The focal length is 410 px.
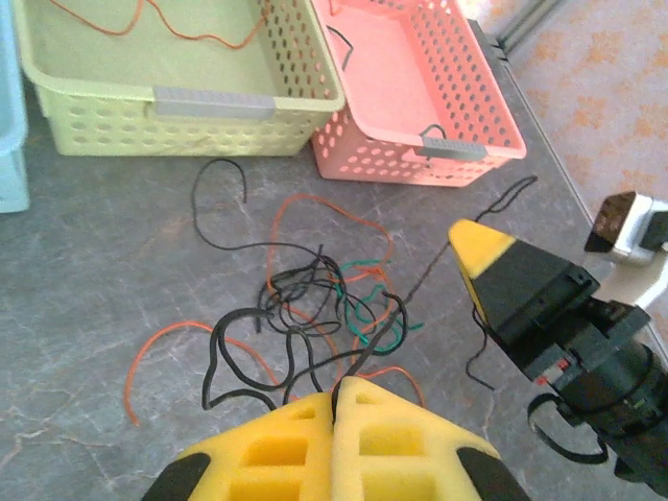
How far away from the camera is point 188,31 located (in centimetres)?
38.6

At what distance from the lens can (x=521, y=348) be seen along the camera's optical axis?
0.778ft

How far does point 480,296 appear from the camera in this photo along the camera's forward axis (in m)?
0.243

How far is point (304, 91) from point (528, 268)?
24.3 centimetres

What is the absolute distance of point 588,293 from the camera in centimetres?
23.6

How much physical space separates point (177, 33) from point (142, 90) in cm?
17.1

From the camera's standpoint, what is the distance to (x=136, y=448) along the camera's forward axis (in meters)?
0.240

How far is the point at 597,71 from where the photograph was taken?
2.107 feet

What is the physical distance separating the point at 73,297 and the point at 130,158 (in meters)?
0.115

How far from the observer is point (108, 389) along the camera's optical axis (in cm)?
24.5

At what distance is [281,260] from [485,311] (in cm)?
16.3

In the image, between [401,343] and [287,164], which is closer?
[401,343]

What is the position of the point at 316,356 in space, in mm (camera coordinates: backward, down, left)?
(-315, 80, 9)

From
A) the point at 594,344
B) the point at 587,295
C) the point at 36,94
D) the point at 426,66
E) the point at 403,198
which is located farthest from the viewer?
the point at 426,66

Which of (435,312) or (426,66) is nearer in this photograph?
(435,312)

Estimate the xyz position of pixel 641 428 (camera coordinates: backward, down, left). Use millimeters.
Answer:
(-233, 101, -179)

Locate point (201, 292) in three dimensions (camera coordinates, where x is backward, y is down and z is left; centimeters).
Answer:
(-29.5, 3.0, 9.1)

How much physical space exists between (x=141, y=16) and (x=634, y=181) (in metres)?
0.689

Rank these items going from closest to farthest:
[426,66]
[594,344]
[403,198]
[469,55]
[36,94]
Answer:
[594,344]
[36,94]
[403,198]
[469,55]
[426,66]

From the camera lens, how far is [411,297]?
0.378 metres

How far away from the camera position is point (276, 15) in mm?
396

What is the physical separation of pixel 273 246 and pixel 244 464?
277mm

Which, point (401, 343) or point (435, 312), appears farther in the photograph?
point (435, 312)
